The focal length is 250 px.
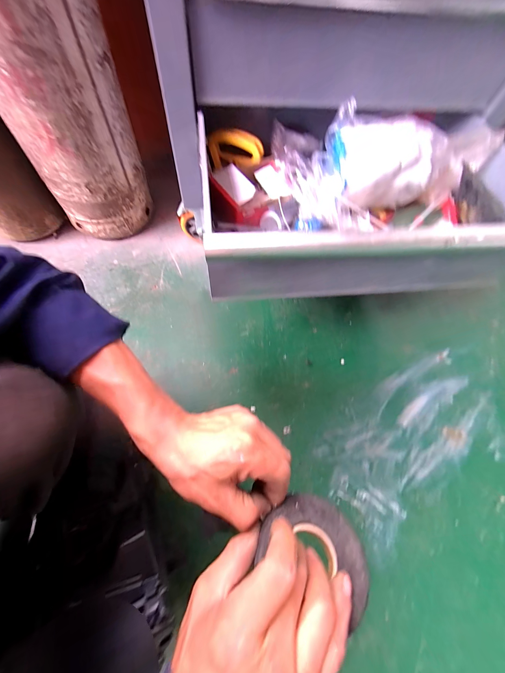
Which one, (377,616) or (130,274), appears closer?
(377,616)

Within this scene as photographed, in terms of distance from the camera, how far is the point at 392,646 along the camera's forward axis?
17.26 inches

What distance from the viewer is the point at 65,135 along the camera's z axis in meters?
0.522

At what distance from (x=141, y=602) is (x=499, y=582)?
0.623m

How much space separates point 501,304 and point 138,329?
988mm

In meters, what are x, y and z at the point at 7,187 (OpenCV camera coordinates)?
(-0.605, -0.367, 0.612)

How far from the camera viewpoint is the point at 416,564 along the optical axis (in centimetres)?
48.2

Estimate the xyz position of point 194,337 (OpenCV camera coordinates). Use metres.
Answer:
(-0.152, 0.003, 0.657)

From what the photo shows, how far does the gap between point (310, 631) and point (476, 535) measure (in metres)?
0.578

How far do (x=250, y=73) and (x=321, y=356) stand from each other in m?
0.588

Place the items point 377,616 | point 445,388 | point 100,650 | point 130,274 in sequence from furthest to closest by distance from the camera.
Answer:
point 130,274, point 445,388, point 377,616, point 100,650

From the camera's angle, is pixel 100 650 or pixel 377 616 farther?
pixel 377 616

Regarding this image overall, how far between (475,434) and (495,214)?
49.0cm

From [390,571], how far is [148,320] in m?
0.748

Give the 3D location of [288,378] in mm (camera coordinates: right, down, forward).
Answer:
(88, 105, 627)

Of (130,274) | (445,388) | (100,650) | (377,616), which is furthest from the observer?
(130,274)

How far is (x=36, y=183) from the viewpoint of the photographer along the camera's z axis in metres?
0.647

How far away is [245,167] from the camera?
54.7 centimetres

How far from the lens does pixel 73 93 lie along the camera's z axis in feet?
1.576

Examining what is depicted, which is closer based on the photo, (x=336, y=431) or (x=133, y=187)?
(x=336, y=431)

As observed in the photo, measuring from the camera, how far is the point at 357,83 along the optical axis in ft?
1.524

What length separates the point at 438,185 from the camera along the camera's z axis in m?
0.526

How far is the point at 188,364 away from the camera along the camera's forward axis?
2.064 ft
